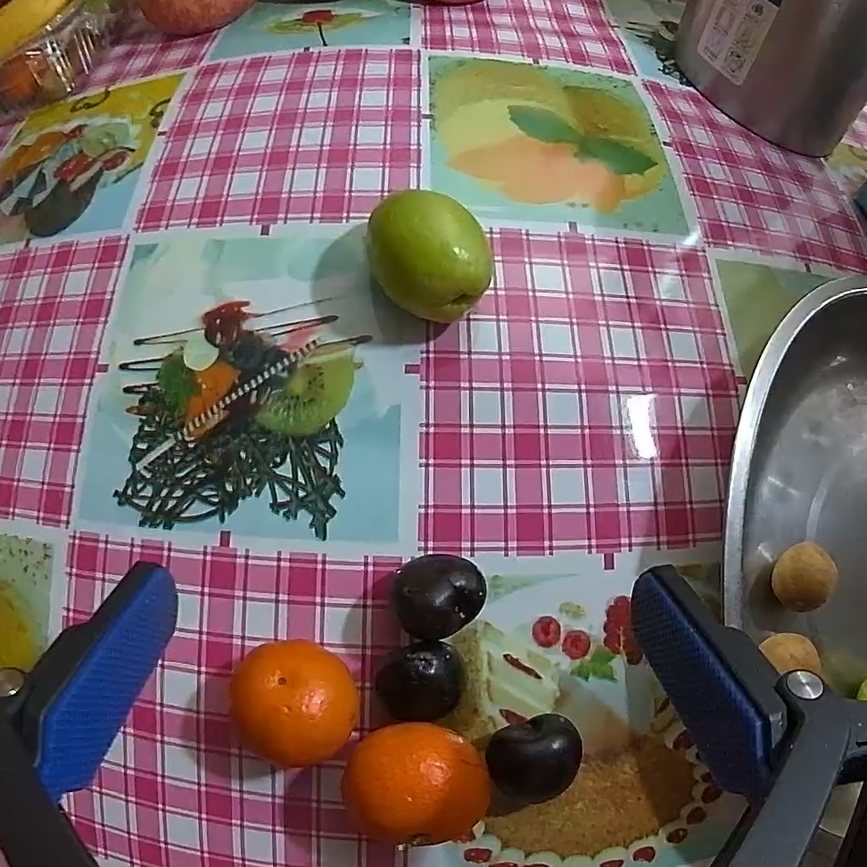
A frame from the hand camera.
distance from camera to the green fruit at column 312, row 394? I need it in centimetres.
About 18.3 centimetres from the camera.
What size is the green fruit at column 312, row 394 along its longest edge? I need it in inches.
I'd put the green fruit at column 312, row 394 at 1.5 inches.
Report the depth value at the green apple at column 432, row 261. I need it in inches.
Maybe 6.4 inches.
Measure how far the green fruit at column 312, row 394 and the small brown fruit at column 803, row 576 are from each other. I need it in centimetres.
It's about 17.8 centimetres.
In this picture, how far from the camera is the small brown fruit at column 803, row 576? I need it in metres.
I'd estimate 0.138 metres.
